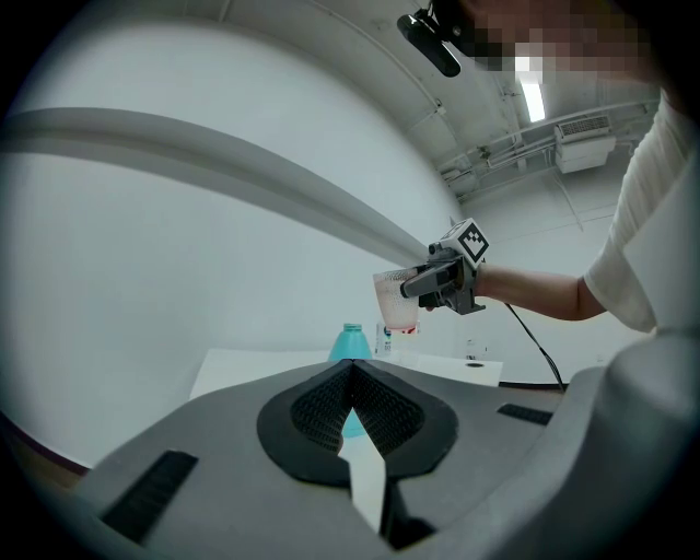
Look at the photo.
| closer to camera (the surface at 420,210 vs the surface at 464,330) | The surface at 420,210 |
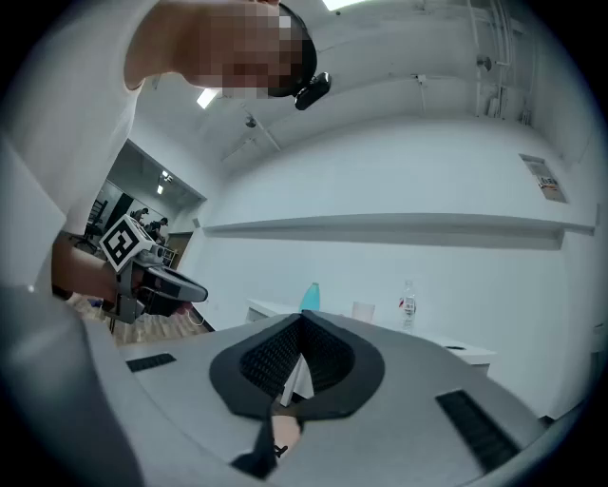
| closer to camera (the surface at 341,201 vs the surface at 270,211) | The surface at 341,201 |
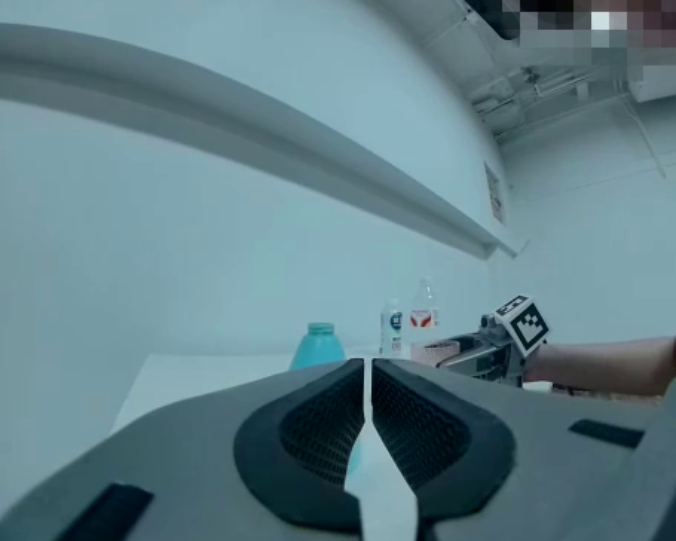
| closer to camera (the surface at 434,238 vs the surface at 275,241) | The surface at 275,241 |
